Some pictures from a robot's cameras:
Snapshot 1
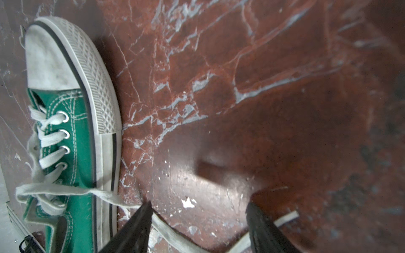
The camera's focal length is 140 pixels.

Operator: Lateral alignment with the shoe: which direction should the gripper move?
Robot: left
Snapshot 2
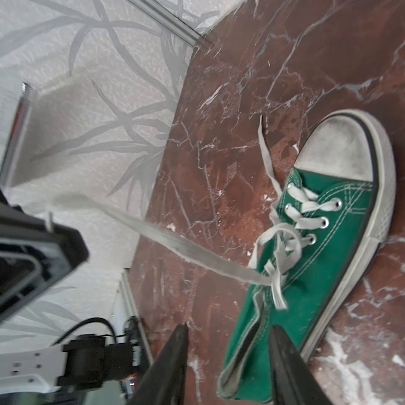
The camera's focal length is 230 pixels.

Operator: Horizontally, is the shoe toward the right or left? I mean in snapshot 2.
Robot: right
